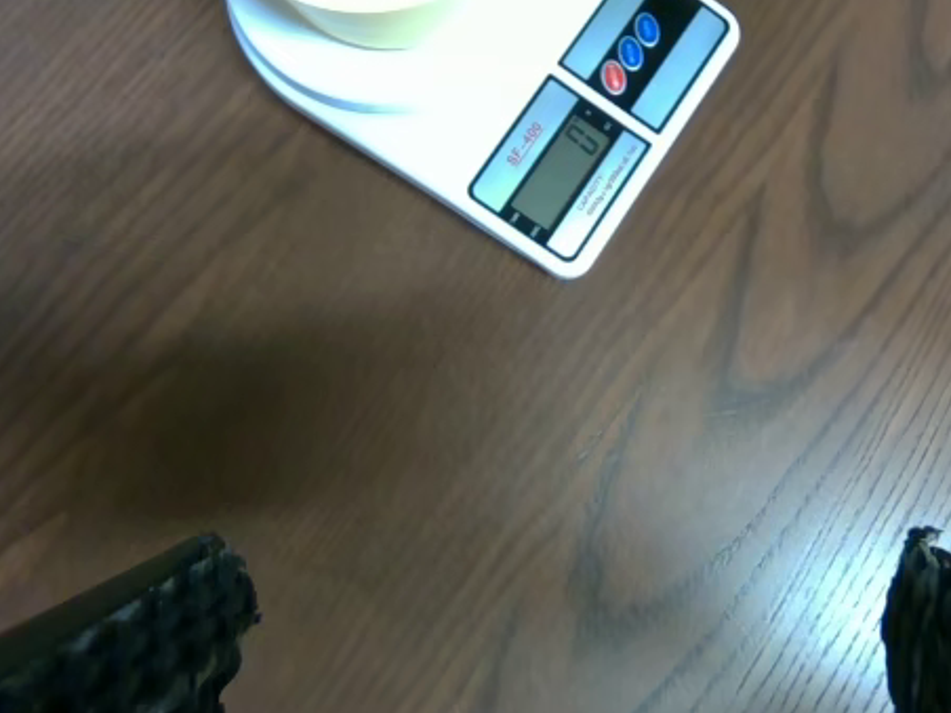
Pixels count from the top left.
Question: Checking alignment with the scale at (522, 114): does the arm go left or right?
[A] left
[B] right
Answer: A

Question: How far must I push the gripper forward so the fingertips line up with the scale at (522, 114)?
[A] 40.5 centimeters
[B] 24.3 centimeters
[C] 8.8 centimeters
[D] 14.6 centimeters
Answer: B

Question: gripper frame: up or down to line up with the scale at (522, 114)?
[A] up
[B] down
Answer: A

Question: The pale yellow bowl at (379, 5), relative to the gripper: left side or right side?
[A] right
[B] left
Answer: B

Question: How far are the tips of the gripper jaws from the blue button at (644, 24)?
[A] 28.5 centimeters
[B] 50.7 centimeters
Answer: A

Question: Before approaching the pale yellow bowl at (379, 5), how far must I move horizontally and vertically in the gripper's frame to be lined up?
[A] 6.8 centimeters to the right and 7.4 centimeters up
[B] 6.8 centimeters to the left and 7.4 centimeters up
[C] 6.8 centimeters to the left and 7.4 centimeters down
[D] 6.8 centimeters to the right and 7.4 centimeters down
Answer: B

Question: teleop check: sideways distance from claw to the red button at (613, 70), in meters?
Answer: 0.018 meters to the right

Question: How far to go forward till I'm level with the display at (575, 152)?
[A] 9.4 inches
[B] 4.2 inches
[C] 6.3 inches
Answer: A

